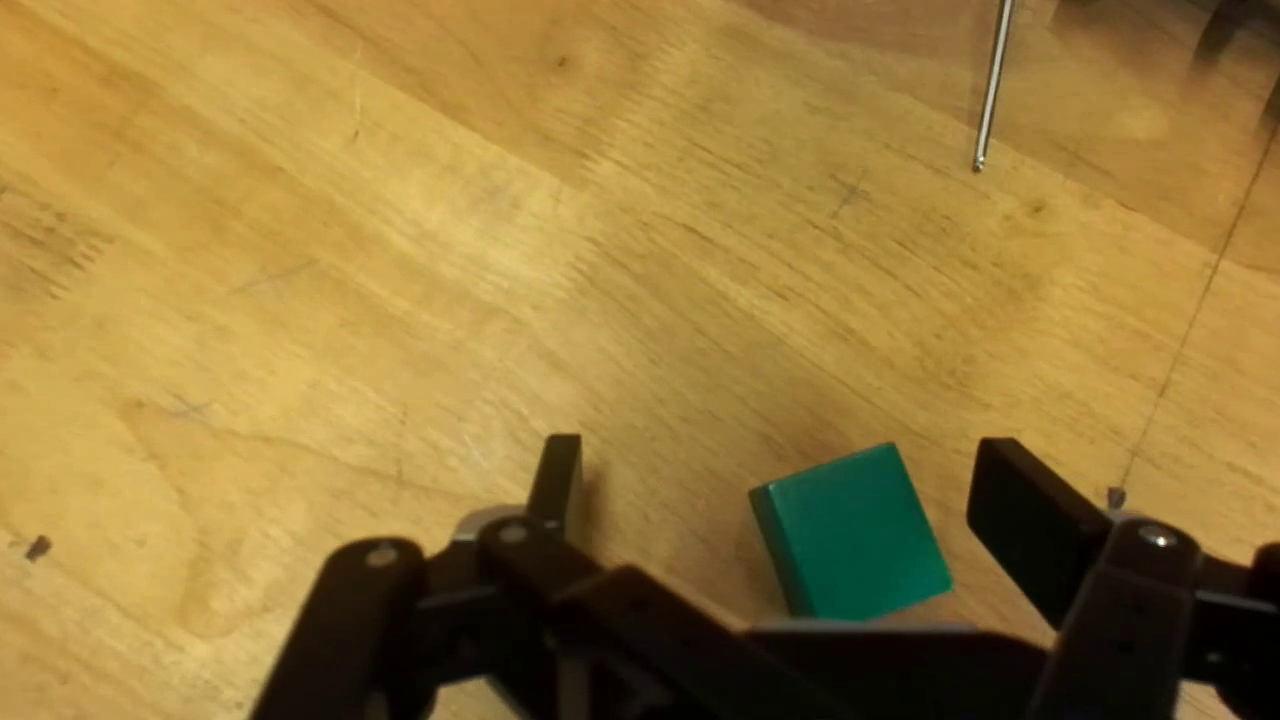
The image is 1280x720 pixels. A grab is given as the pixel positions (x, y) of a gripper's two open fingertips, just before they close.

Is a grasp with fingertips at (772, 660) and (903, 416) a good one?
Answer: Yes

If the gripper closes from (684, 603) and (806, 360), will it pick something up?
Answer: No

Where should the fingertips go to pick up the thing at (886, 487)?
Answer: [[730, 575], [941, 500]]

